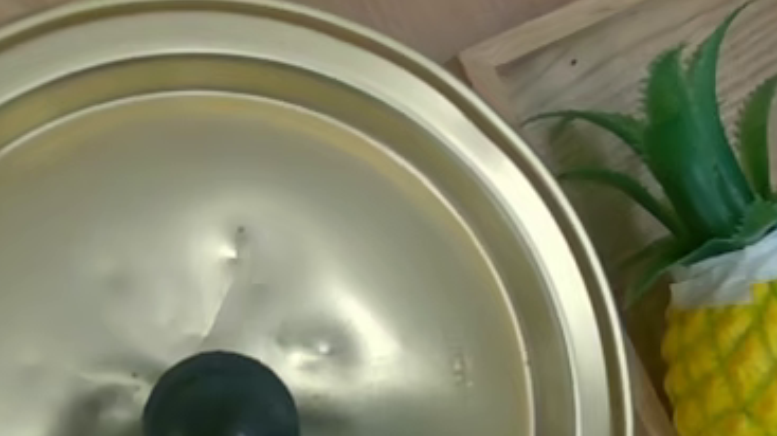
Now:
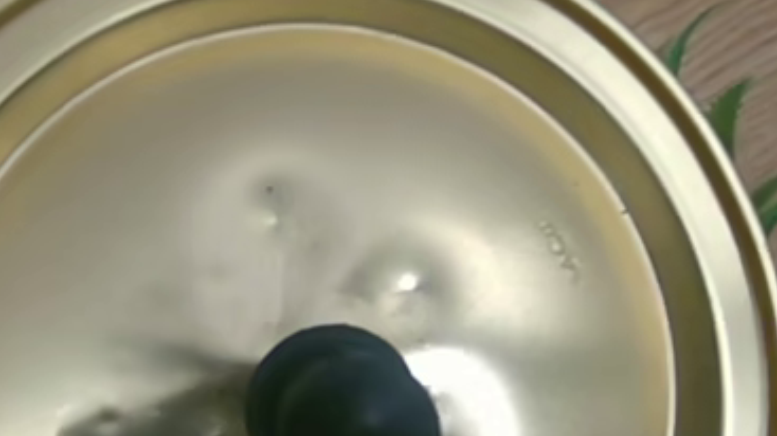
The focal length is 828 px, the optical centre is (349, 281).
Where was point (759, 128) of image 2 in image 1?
out of view
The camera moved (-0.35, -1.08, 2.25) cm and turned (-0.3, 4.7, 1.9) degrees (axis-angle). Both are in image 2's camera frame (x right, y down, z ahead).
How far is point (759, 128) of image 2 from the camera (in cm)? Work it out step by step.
In image 1: out of view, so can't triangulate
Estimated depth ≈ 25.7 cm
